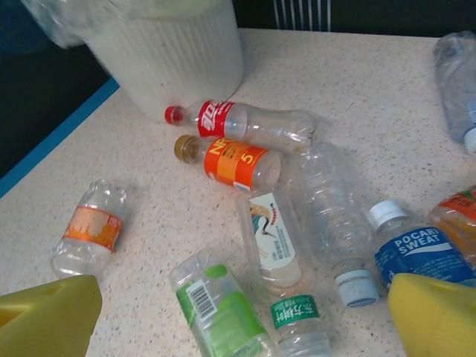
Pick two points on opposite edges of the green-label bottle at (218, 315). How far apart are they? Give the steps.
True span ≈ 5.4 cm
Edges: (192, 331), (247, 298)
Span in the image = sqrt((247 - 192)^2 + (331 - 298)^2) = 64 px
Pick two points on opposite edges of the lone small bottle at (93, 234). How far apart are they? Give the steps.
True span ≈ 6.0 cm
Edges: (69, 222), (115, 246)
Span in the image = sqrt((115 - 69)^2 + (246 - 222)^2) = 52 px
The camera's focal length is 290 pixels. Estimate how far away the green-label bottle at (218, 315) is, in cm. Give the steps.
Depth = focal length * true span / span in the image = 290 * 5.4 / 64 = 24.5 cm
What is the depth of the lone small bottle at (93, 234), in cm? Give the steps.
Depth = focal length * true span / span in the image = 290 * 6.0 / 52 = 33.5 cm
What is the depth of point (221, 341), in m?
0.228
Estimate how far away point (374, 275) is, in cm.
27.7
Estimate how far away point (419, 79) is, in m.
0.412
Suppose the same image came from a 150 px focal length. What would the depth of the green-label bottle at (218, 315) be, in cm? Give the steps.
Depth = focal length * true span / span in the image = 150 * 5.4 / 64 = 12.7 cm
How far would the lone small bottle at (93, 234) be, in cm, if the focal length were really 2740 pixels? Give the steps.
Depth = focal length * true span / span in the image = 2740 * 6.0 / 52 = 316.2 cm
